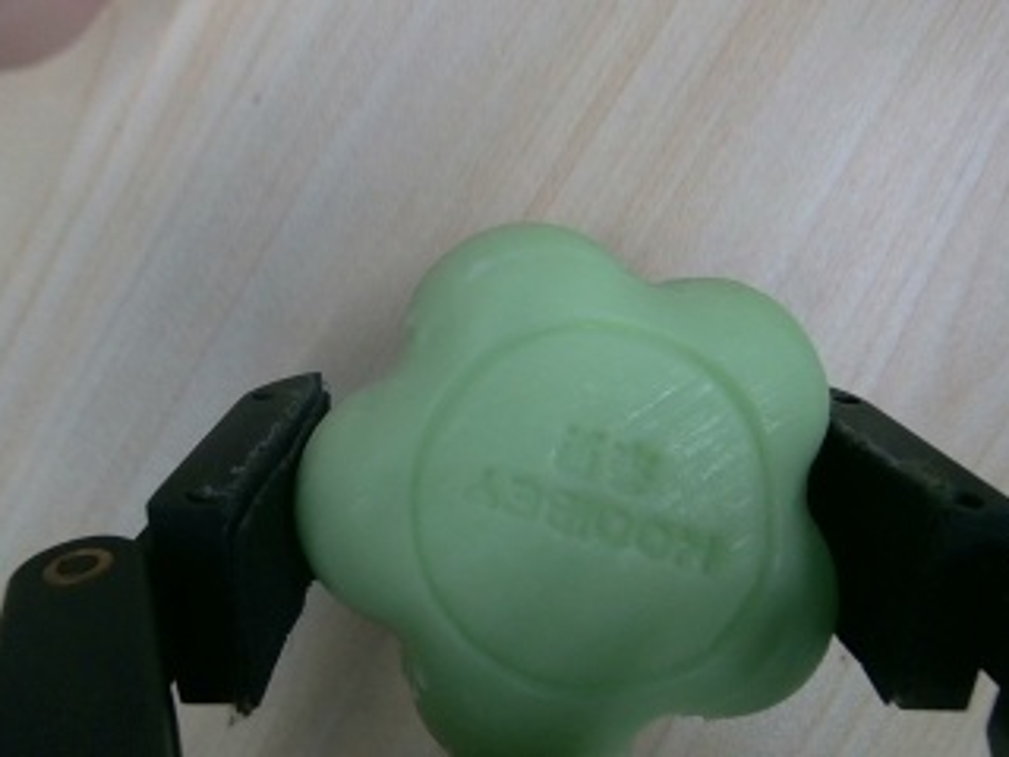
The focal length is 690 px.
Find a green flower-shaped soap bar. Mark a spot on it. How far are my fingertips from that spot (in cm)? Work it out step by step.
Where the fingertips would meet: pixel (544, 424), depth ≈ 11.4 cm
Green flower-shaped soap bar: pixel (556, 522), depth ≈ 7.2 cm
Forward = object depth − fingertip depth = 7.2 − 11.4 = -4.2 cm
Right of the fingertips ≈ -0.2 cm
Down from the fingertips ≈ 0.8 cm
Total distance = √(forward² + right² + down²) = √((-4.2)² + (-0.2)² + 0.8²) = 4.3 cm
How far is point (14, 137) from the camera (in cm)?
12.2
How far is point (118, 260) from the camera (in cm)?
12.2
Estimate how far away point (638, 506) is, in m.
0.07
